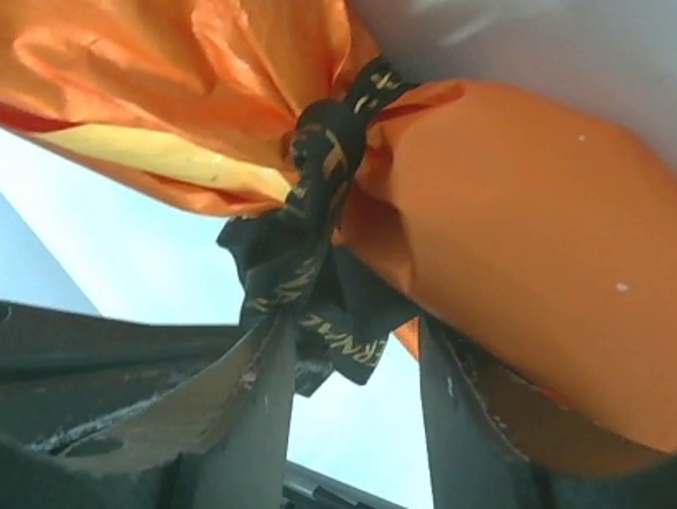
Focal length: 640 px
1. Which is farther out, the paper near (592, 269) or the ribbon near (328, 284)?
the ribbon
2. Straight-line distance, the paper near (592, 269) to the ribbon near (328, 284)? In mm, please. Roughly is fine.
62 millimeters
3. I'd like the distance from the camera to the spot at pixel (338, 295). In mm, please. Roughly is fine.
150 millimeters
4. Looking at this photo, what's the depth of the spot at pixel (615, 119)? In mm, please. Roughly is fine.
124 millimeters
